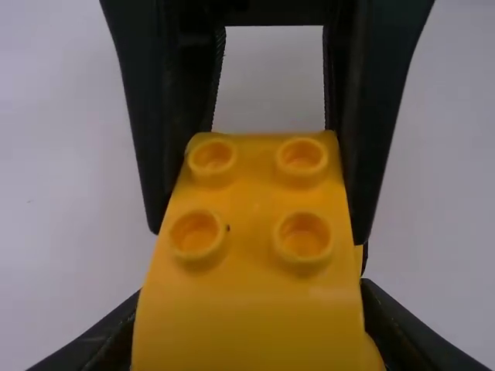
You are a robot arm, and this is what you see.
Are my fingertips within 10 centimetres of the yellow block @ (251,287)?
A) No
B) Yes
B
